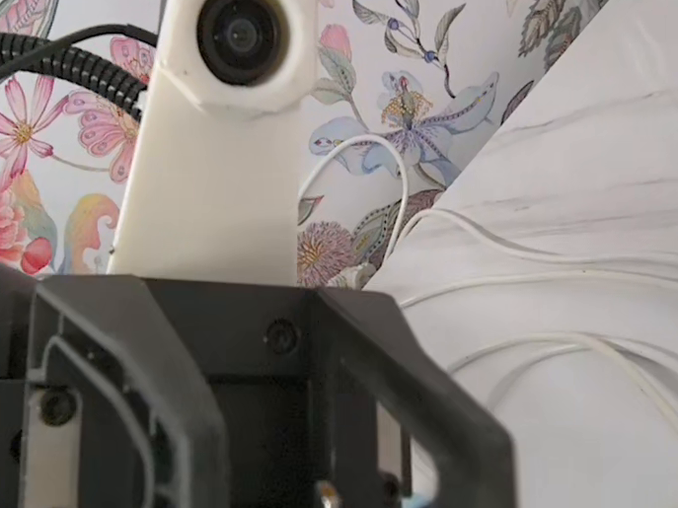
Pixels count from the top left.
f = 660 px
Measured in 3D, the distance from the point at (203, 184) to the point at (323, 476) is 6.5 cm.
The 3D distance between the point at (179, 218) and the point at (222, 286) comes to 1.9 cm.
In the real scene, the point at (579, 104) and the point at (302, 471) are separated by 60.2 cm, point to point.
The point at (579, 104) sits 66.5 cm from the camera.
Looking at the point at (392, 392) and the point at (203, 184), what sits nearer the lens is the point at (392, 392).
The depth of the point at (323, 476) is 13.8 cm.
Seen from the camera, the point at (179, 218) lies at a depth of 14.6 cm.
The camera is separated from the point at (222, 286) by 13.9 cm.
